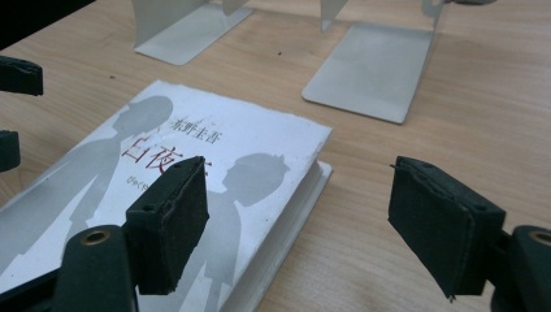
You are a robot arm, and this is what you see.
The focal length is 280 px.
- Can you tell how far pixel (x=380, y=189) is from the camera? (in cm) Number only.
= 17.3
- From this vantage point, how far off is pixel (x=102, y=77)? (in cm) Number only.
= 31.3
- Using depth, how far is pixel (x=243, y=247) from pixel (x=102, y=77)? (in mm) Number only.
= 294
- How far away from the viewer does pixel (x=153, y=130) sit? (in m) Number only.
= 0.176
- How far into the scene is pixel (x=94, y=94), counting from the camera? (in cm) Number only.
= 29.4
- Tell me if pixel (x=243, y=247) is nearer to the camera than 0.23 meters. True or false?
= true
